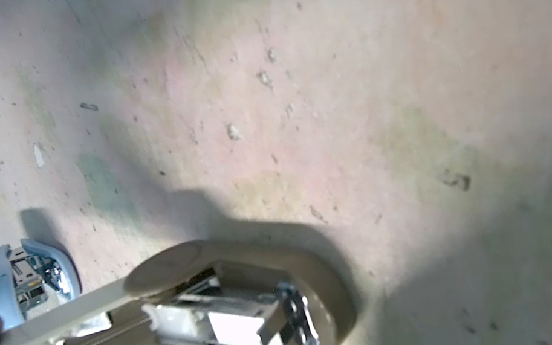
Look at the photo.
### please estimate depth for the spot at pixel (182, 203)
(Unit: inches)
Looks like 5.5 inches.

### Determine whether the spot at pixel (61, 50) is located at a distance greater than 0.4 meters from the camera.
no

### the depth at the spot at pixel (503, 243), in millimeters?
It's about 69 millimeters away.

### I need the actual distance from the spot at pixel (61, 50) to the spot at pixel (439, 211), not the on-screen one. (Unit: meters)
It's about 0.150 meters.

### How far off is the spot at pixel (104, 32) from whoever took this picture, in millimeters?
Roughly 141 millimeters.

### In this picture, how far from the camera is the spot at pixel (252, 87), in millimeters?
I'd estimate 102 millimeters.

